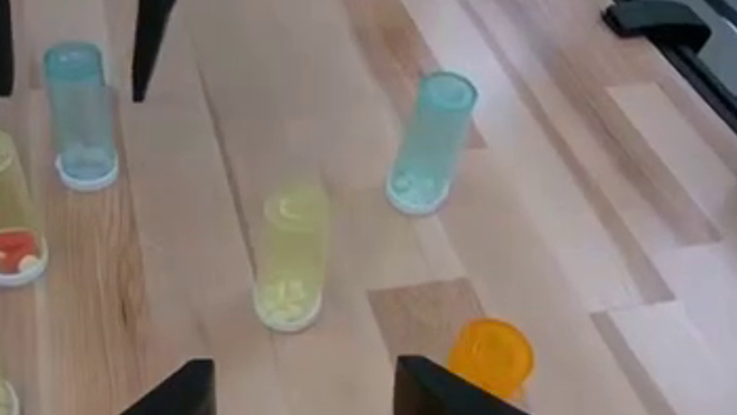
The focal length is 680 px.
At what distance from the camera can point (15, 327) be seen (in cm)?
23.6

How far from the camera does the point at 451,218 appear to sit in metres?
0.32

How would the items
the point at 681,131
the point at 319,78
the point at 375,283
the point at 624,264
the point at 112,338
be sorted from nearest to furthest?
the point at 112,338 < the point at 375,283 < the point at 624,264 < the point at 319,78 < the point at 681,131

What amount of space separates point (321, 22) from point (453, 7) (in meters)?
0.09

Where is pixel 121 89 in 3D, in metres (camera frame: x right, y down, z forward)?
(-0.125, -0.060, 0.336)

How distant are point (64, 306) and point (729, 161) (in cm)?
33.5

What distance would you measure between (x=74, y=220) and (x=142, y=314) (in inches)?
2.26

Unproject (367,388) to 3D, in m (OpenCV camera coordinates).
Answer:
(-0.001, 0.067, 0.252)

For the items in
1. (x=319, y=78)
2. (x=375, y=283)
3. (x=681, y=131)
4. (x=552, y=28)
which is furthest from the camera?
(x=552, y=28)

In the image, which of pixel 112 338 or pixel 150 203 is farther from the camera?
pixel 150 203

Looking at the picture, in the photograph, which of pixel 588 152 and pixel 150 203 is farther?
pixel 588 152

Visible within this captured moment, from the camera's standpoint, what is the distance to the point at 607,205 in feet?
1.14

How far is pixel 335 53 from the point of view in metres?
0.39

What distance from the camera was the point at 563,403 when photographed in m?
0.27

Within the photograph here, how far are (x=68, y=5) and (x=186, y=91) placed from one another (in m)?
0.10

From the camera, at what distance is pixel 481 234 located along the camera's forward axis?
1.042 feet

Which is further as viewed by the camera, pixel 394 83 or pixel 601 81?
pixel 601 81

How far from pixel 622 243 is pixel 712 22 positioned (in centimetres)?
220.7

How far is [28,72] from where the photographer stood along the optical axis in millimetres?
331

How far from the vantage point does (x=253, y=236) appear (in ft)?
0.95

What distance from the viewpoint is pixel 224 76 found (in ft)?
1.17

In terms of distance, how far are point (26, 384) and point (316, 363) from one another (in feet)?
0.35

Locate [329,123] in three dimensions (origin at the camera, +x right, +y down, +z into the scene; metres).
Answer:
(-0.021, -0.042, 0.348)
